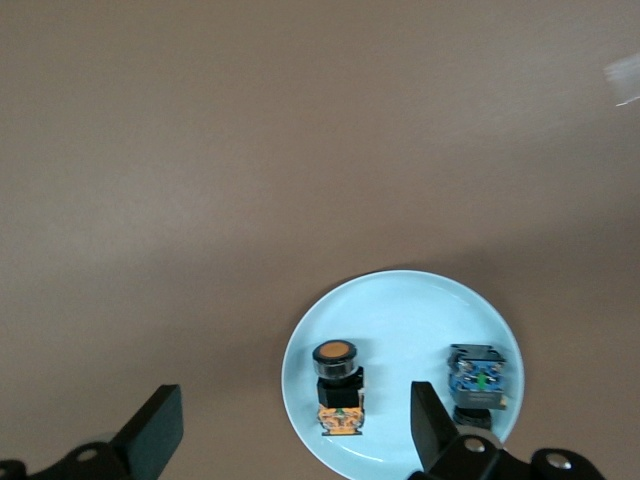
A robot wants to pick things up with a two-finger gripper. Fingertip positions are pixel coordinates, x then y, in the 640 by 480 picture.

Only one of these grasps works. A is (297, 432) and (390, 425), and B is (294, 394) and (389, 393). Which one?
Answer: B

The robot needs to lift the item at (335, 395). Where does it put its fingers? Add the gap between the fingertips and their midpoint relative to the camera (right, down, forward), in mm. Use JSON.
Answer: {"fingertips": [[305, 383], [377, 378]], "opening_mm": 57, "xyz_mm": [14, 109, 309]}

